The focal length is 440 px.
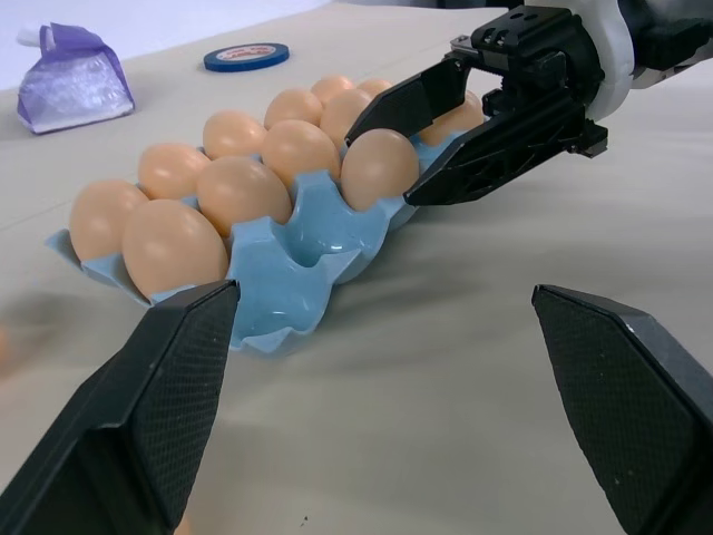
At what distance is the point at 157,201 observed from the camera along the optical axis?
19.1 centimetres

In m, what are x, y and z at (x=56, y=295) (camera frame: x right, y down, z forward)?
(-0.154, 0.014, 0.225)

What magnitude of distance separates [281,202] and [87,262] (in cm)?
9.3

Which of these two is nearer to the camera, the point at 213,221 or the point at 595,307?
the point at 595,307

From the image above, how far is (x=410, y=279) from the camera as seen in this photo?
0.214 meters

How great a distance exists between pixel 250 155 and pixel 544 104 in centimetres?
16.1

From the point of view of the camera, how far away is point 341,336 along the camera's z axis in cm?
18.8

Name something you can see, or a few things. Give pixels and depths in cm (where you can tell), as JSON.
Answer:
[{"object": "blue tape roll", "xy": [244, 57], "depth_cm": 61.0}, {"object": "pale desk", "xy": [447, 389]}, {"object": "egg carton", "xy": [272, 261], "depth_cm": 18.4}]

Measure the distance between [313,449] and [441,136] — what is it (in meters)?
0.186

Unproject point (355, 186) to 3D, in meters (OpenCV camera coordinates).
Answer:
(0.000, -0.041, 0.218)

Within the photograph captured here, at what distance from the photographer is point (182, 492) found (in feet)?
0.233

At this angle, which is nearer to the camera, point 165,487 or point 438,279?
point 165,487

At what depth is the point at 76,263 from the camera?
0.719 ft

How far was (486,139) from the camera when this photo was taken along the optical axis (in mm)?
171

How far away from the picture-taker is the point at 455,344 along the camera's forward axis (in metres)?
0.178

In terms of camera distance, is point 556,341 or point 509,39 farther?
point 509,39

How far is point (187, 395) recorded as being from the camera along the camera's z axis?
0.072m

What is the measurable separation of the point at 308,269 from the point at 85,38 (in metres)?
0.446
